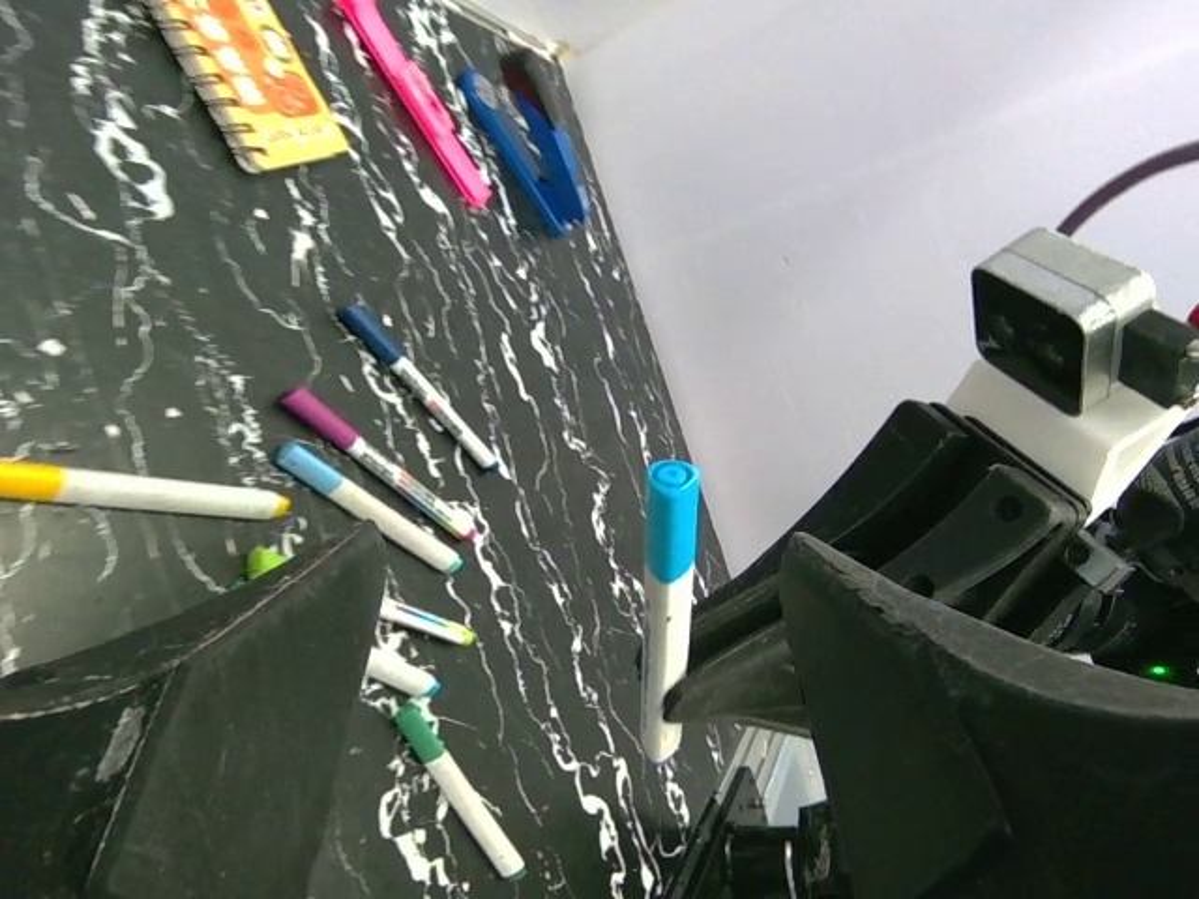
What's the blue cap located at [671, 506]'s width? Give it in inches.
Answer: 0.5 in
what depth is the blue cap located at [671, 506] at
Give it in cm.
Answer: 16.9 cm
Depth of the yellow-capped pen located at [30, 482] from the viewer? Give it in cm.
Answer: 24.4 cm
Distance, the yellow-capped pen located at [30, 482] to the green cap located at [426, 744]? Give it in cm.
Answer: 21.0 cm
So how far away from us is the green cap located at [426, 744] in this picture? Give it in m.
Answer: 0.365 m
